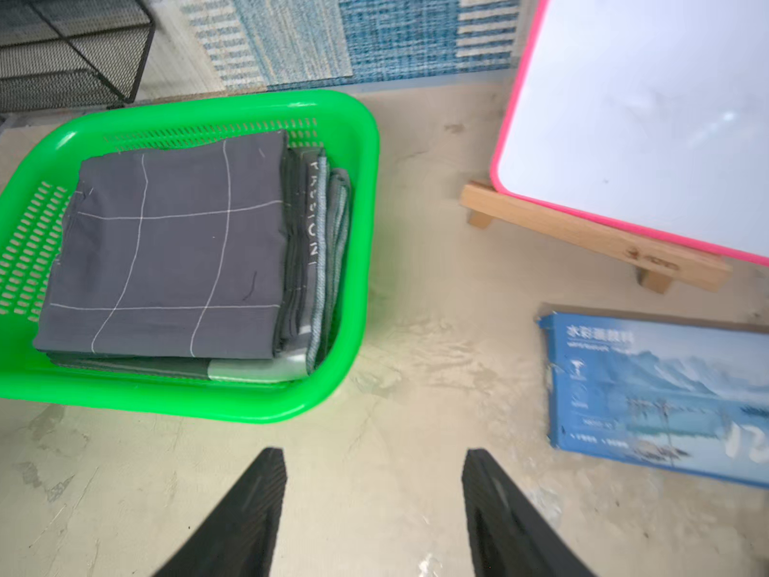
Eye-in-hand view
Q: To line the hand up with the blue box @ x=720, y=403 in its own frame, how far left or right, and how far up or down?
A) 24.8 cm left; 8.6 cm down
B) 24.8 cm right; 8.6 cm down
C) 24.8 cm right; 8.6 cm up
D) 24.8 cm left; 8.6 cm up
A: B
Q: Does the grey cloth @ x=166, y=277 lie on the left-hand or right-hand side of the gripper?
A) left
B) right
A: A
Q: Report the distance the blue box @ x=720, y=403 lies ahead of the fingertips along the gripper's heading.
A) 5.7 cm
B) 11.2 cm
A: B
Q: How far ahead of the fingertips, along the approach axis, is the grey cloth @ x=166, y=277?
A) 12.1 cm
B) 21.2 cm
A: B
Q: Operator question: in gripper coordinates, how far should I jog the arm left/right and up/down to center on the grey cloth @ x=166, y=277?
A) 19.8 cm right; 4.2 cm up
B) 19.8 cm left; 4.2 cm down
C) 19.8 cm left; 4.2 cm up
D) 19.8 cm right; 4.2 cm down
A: B
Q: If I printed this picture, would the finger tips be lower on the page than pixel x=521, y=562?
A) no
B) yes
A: A
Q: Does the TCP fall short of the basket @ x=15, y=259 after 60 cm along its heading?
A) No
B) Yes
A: A
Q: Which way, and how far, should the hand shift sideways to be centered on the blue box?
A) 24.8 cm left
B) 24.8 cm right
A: B
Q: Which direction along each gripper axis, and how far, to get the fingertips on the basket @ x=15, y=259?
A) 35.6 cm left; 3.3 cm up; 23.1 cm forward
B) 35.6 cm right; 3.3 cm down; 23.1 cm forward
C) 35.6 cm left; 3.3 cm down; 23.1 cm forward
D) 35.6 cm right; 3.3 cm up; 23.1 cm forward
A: C
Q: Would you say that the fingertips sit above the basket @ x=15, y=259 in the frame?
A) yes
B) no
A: B
